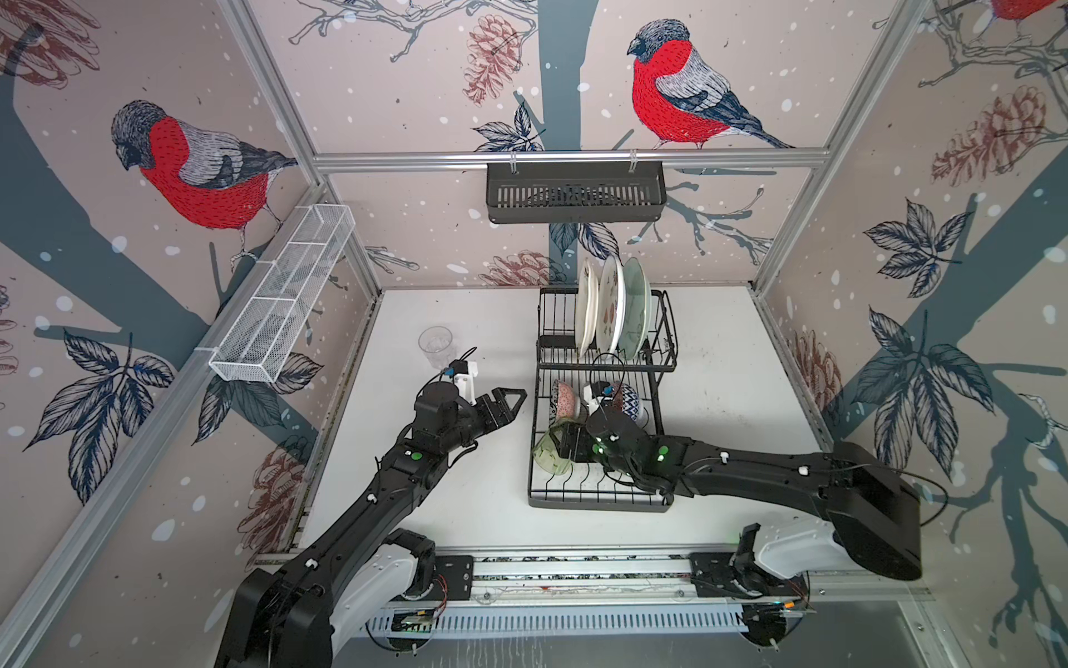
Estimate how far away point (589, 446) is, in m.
0.718
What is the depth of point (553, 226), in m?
1.125
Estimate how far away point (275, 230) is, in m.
0.858
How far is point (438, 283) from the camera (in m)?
1.275
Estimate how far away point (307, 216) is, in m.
0.889
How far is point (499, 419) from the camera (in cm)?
71.4
